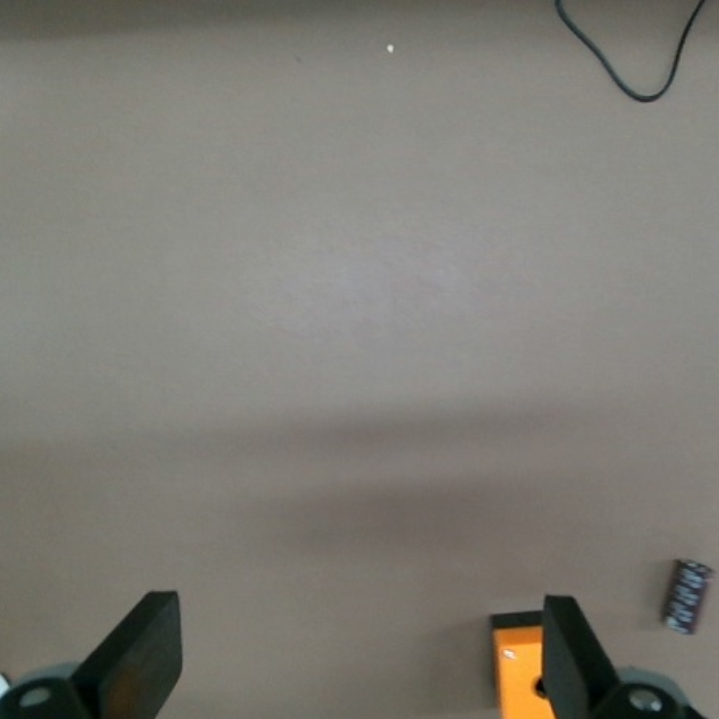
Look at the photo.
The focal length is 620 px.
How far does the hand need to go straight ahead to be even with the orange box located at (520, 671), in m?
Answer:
0.335 m
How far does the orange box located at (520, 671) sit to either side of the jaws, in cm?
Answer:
right by 10.9 cm
